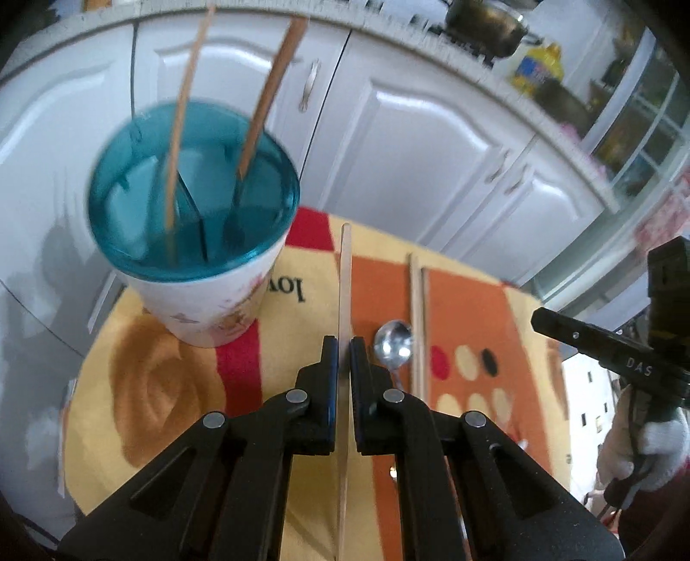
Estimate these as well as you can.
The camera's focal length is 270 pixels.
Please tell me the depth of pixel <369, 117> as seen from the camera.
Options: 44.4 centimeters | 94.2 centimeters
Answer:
44.4 centimeters
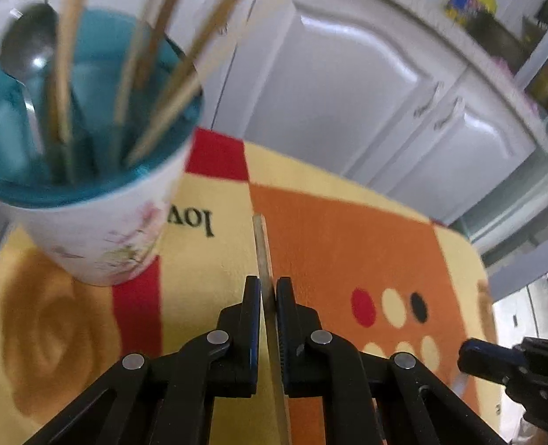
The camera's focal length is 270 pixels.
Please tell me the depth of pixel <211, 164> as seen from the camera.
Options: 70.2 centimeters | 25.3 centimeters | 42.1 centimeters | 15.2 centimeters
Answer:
25.3 centimeters
